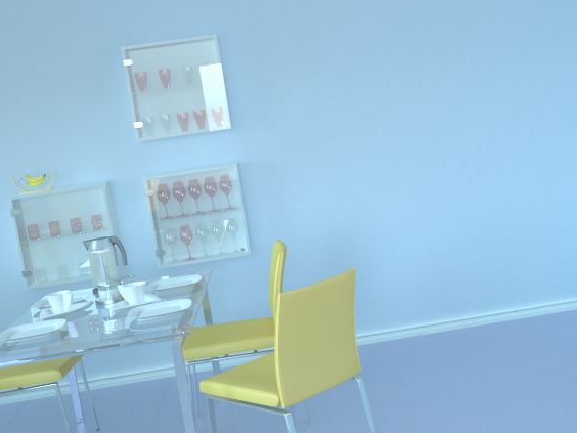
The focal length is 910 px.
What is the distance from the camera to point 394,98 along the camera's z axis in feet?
14.9

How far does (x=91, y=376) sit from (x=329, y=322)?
2102 mm

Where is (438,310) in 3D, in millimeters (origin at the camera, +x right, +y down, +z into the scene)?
(776, 487, 4661)

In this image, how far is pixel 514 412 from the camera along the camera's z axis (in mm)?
3383

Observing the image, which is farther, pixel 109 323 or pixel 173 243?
pixel 173 243

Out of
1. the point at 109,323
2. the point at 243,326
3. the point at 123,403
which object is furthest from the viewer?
the point at 123,403

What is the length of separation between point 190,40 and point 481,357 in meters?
2.01

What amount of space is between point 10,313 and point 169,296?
1.36 m

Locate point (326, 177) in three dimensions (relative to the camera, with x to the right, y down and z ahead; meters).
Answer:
(0.19, -0.20, 4.57)

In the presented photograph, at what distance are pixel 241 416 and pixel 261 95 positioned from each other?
5.19 ft

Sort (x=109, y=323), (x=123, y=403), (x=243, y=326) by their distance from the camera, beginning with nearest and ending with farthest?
(x=109, y=323) → (x=243, y=326) → (x=123, y=403)

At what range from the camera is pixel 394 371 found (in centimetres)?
413

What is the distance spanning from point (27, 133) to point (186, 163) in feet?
2.55

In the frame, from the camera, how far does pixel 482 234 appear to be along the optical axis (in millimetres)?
4619

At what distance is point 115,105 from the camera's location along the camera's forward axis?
450 cm

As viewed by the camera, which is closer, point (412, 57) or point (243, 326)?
point (243, 326)

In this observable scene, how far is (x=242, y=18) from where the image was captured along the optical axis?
4.47m

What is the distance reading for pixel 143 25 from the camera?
4.46 metres

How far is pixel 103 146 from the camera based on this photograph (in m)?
4.52

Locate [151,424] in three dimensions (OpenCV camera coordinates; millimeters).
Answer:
(-581, 888, 3954)

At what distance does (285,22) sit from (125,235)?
132 centimetres

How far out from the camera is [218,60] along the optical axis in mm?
4331
